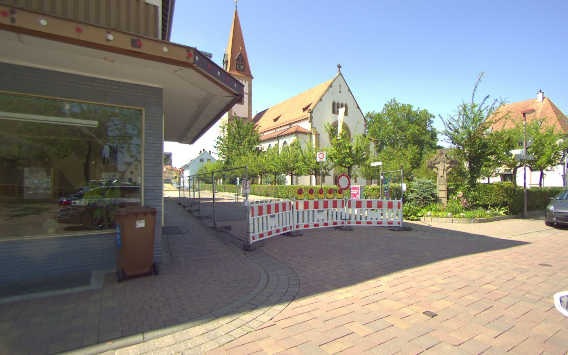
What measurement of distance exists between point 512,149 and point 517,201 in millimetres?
2339

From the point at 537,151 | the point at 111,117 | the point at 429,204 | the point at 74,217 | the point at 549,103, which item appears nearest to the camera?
the point at 74,217

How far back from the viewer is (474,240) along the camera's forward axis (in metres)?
7.98

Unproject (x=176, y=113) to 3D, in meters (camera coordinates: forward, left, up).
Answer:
(7.62, 2.87, 1.66)

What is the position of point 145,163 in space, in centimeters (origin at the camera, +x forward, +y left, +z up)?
(522, 253, 28)

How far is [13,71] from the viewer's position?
4.30 meters

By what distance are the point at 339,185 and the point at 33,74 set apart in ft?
28.0

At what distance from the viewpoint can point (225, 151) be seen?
46.9 meters

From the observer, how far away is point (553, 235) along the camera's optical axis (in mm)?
8940

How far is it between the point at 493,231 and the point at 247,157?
3120cm

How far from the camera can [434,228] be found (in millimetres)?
10143

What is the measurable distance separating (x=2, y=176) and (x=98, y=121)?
117 inches

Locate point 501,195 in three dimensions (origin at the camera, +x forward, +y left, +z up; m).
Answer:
(13.05, -9.64, -0.70)

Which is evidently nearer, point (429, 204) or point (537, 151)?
point (429, 204)

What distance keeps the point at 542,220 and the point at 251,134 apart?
4166cm

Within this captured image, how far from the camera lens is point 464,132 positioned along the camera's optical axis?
13086 millimetres

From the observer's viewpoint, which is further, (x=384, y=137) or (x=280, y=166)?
(x=384, y=137)

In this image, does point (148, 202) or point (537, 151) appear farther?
point (537, 151)

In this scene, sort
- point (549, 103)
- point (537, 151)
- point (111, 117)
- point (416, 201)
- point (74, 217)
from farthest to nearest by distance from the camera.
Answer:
point (549, 103) → point (537, 151) → point (416, 201) → point (111, 117) → point (74, 217)

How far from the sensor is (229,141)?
4588cm

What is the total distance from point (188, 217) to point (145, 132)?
283 inches

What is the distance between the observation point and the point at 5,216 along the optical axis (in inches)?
321

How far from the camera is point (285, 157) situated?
846 inches
